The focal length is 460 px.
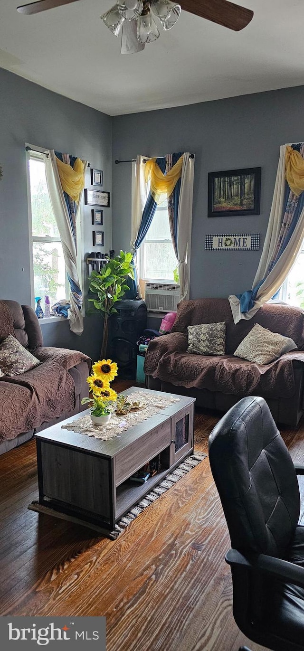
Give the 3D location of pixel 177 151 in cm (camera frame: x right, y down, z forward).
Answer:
(28, -189, 502)

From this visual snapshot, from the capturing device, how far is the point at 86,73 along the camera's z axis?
4.06 meters

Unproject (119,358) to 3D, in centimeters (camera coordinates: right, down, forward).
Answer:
(-38, 38, 535)

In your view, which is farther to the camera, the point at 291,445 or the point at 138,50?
the point at 291,445

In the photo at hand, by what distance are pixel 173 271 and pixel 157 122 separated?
165cm

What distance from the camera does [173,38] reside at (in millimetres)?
3338

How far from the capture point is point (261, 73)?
4.01 metres

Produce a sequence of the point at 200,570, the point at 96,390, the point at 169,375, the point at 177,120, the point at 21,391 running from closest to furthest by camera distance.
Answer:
the point at 200,570 < the point at 96,390 < the point at 21,391 < the point at 169,375 < the point at 177,120

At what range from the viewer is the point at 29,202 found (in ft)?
14.2

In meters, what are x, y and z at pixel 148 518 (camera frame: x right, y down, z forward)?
(-0.02, 1.07, 2.56)

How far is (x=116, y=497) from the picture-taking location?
2.65 metres

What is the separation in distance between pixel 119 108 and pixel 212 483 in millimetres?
4072

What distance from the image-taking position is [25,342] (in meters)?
4.08

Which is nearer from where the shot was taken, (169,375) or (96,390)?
(96,390)

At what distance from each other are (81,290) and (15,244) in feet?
3.46

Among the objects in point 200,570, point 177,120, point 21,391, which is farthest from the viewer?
point 177,120

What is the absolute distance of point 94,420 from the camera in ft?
8.82

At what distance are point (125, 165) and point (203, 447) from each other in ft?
11.3

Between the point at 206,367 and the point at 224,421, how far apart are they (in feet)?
8.34

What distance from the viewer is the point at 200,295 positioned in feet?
16.6

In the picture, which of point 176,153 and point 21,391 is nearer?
point 21,391

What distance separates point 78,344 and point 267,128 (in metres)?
2.95

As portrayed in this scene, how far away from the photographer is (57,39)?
3.39 m
